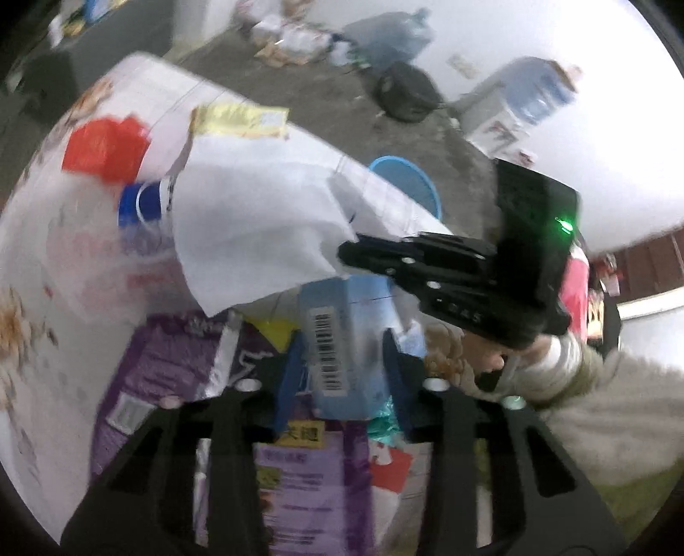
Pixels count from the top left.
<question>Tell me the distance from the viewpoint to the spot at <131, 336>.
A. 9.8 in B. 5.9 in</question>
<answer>B</answer>
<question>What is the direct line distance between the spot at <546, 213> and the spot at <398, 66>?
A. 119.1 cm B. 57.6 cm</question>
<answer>A</answer>
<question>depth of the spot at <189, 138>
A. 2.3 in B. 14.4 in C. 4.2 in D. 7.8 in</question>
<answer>D</answer>
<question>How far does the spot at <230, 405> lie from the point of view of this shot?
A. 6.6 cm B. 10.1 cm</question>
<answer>A</answer>
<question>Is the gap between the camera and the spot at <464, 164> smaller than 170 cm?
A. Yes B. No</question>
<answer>A</answer>
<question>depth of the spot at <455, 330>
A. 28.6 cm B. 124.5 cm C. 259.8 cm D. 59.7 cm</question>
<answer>A</answer>
